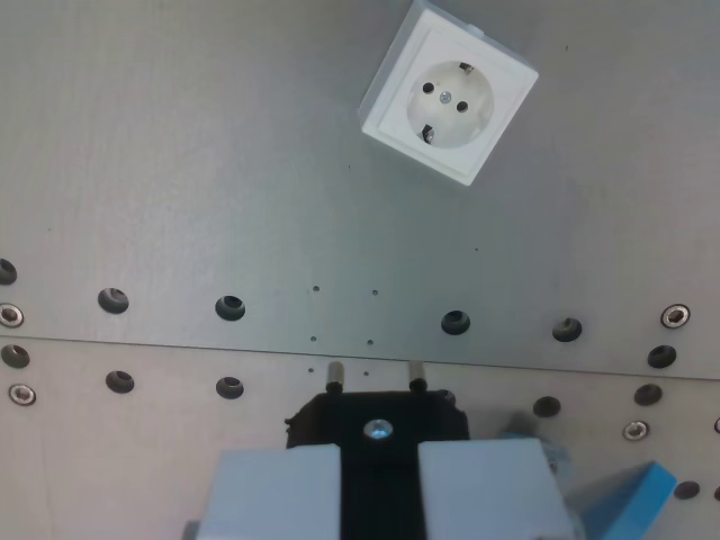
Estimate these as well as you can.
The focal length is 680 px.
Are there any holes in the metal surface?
Yes, several
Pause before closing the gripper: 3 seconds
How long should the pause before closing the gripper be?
3 seconds
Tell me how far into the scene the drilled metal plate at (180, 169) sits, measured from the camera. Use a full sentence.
Judging by eye, the drilled metal plate at (180, 169) is 38.1 cm from the camera.
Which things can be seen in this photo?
Power socket, metal plates, screws, gripper, blue object
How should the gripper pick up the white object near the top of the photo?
Grip it gently by two opposite sides of its housing, with the jaws turned to match its angle.
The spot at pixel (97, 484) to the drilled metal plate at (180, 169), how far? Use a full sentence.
The spot at pixel (97, 484) and the drilled metal plate at (180, 169) are 25.2 cm apart.
